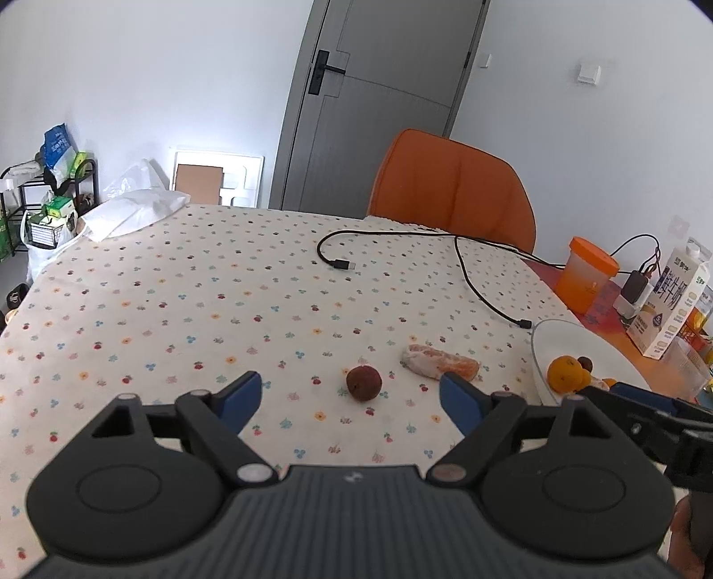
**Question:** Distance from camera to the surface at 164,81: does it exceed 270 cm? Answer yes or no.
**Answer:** No

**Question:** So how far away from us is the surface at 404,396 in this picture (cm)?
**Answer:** Approximately 25.1 cm.

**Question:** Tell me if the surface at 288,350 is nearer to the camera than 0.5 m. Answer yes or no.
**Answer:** Yes

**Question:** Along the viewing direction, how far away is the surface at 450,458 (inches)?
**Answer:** The surface at 450,458 sits about 2.6 in away.

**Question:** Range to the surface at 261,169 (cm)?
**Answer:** The surface at 261,169 sits about 153.6 cm away.

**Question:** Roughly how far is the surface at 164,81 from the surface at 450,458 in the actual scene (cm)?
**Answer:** I get 179.2 cm.

